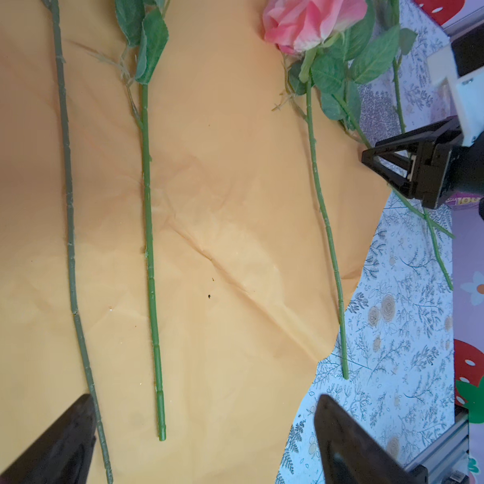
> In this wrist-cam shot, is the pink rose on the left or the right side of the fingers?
Right.
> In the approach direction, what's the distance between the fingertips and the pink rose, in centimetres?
About 27 centimeters.
